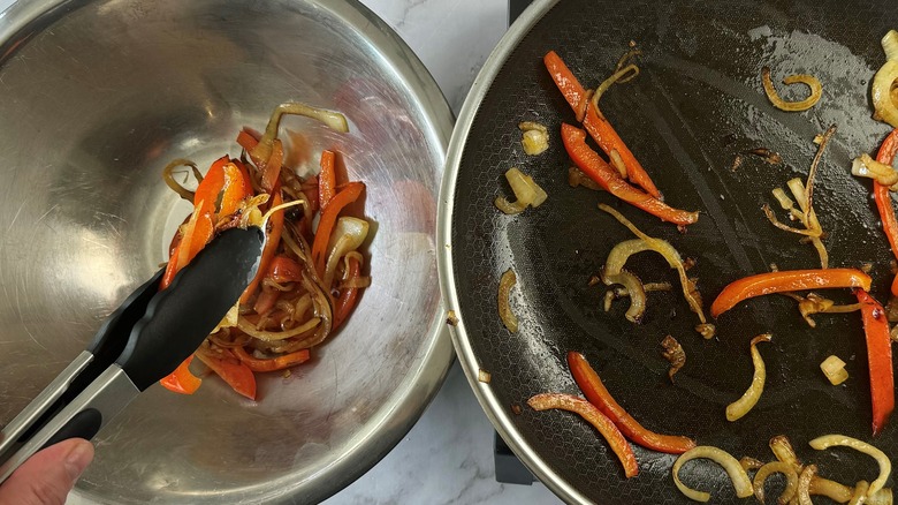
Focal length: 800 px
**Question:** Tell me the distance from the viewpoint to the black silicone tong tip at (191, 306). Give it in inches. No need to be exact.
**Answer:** Looks like 13 in.

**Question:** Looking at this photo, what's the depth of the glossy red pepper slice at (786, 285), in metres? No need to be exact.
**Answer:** I'd estimate 0.35 m.

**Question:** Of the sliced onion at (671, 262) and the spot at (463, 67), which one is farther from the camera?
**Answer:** That would be the spot at (463, 67).

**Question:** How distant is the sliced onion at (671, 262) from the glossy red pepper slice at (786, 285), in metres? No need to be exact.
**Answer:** I'd say 0.05 m.

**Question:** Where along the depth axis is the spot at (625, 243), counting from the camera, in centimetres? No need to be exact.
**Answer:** Close to 35 cm.

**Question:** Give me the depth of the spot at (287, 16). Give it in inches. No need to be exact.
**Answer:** Around 14 in.

